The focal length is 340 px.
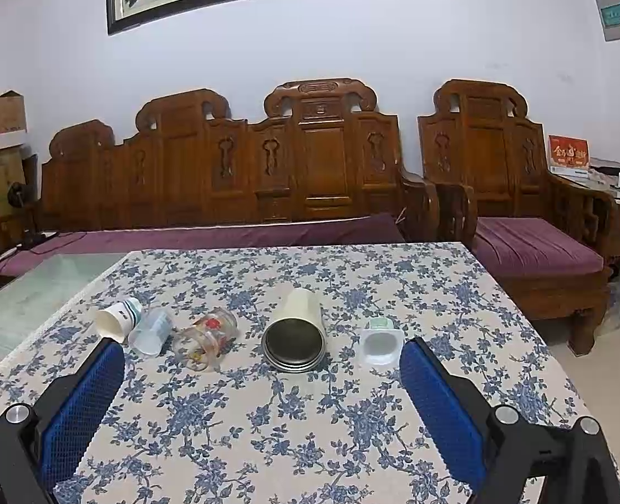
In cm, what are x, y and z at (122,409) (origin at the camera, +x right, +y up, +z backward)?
(-25.3, -22.4, -38.6)

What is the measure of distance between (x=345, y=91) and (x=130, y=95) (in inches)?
45.28

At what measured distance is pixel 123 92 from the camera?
5.026ft

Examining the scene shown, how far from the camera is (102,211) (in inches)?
65.07

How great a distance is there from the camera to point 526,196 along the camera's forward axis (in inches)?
56.31

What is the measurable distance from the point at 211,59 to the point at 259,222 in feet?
2.848

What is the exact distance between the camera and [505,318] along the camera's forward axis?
55.5cm

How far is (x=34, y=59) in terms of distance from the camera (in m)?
1.436

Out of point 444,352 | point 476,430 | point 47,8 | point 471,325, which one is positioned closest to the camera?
point 476,430

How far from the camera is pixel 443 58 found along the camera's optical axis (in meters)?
1.383

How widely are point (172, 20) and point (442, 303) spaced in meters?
1.788

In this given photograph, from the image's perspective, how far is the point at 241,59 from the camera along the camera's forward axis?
145.7cm

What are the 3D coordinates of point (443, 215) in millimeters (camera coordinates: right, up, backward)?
(466, 125, -1120)

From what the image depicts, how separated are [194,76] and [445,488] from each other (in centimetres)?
181.2

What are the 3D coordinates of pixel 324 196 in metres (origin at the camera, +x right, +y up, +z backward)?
(0.067, 0.253, -1.547)

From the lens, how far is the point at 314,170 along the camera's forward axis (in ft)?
5.050

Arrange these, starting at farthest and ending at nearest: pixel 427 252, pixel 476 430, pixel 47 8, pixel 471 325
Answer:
pixel 47 8 > pixel 427 252 > pixel 471 325 > pixel 476 430

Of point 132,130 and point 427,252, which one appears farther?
point 132,130

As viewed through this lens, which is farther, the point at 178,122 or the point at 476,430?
the point at 178,122

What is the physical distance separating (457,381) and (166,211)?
173.0cm

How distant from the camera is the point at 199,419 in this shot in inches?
15.22

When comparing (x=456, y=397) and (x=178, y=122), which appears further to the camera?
(x=178, y=122)

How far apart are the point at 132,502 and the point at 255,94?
64.34 inches
